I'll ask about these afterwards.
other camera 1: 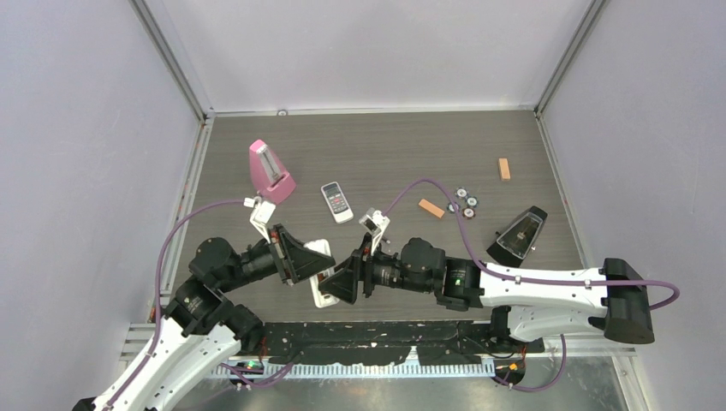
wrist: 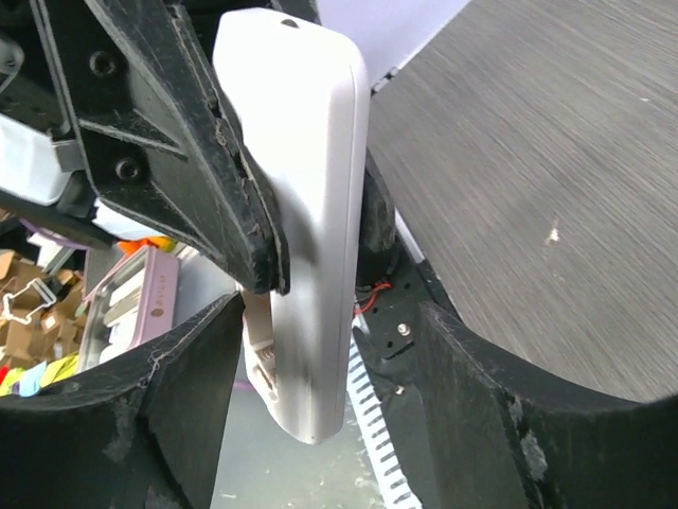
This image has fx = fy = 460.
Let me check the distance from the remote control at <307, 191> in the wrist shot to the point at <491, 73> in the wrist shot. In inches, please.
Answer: 18
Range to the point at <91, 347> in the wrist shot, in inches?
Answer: 30
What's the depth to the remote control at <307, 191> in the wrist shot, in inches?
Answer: 4
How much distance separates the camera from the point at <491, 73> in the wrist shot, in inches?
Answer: 19
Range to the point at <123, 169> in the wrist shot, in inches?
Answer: 5
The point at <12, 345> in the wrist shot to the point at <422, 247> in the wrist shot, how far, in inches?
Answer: 124
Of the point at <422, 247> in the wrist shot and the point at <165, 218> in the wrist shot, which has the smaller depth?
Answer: point at <165, 218> in the wrist shot
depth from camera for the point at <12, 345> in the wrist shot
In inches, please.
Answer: 108
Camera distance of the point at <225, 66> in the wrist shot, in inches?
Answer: 4
